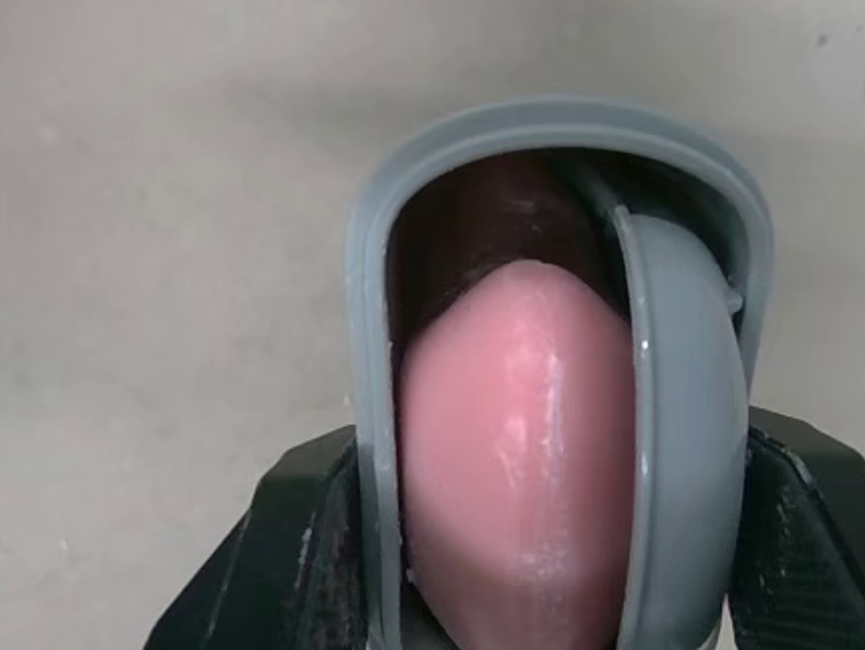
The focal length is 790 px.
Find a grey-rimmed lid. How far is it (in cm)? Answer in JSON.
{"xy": [709, 210], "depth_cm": 8.7}
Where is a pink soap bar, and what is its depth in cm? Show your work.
Pixel: (517, 385)
Endpoints: (403, 481), (632, 481)
Size in the image = 632 - 403 = 229 px
Physical size: about 2.2 cm
Distance = focal length * physical size / size in the image = 790 * 2.2 / 229 = 7.6 cm
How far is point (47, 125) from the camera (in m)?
0.166
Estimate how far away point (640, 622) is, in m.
0.074
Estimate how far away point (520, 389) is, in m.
0.070
